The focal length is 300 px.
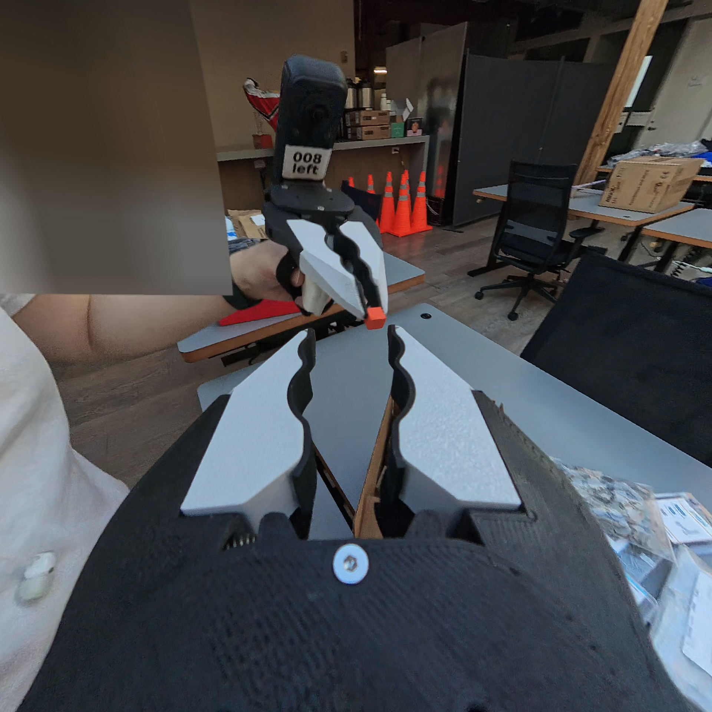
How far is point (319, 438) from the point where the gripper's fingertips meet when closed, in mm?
502

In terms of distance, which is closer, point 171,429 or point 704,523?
point 704,523

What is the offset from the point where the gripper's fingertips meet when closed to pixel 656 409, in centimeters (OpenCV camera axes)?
(67.6, 13.4, 51.6)

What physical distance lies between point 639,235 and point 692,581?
7.726ft

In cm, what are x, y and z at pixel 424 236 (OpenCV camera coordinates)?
(92.2, -160.2, 400.3)

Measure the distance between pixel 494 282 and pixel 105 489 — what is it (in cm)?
311.6

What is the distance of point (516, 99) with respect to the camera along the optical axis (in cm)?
373.6

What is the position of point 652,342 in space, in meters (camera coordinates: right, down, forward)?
(0.658, -0.031, 0.662)

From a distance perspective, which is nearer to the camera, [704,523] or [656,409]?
[704,523]

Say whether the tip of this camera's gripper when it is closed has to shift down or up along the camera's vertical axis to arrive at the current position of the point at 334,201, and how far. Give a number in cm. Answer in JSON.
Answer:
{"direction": "up", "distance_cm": 11.9}

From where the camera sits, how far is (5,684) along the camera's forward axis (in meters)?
0.136

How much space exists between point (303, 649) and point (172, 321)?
362mm

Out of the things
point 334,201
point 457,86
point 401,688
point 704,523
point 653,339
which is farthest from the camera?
point 457,86

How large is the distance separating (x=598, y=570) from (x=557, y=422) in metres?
0.690

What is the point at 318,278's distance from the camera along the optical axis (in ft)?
0.662

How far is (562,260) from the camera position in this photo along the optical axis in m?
2.017

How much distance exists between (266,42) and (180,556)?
233.61 inches

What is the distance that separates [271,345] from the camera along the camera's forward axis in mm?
1080

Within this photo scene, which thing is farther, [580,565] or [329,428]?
[329,428]

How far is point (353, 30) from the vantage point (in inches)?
183.90

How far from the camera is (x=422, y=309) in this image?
1.003 meters

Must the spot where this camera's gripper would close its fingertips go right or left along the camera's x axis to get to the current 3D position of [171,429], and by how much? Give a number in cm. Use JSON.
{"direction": "left", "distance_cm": 98.0}

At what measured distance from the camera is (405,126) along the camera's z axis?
3.702 metres

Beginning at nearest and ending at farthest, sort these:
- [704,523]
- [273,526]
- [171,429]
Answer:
[273,526]
[704,523]
[171,429]

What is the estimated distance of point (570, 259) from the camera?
199.3cm

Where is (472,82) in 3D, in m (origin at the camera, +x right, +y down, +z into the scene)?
(1.280, -3.011, 3.288)

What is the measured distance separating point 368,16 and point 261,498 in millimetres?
6721
